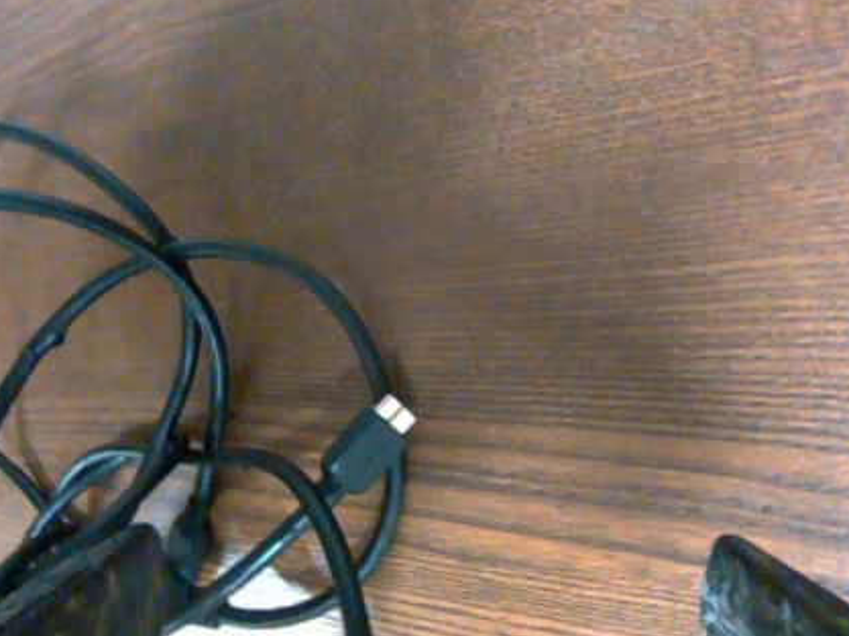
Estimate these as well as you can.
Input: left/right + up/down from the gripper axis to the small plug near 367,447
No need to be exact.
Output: The in-plane displacement from the gripper axis to the small plug near 367,447 amounts to 2 centimeters to the left and 3 centimeters down.
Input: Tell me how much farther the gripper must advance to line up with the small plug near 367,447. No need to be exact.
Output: Looks like 8 centimeters.
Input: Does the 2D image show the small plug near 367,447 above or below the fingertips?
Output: In the 2D image, the small plug near 367,447 is above the fingertips.
